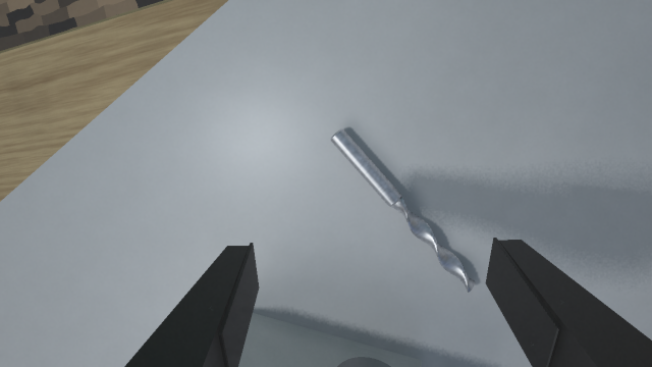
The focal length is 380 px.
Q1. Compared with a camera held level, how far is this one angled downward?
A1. ~68°

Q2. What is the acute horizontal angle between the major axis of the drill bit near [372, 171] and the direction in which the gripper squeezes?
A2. ~48°

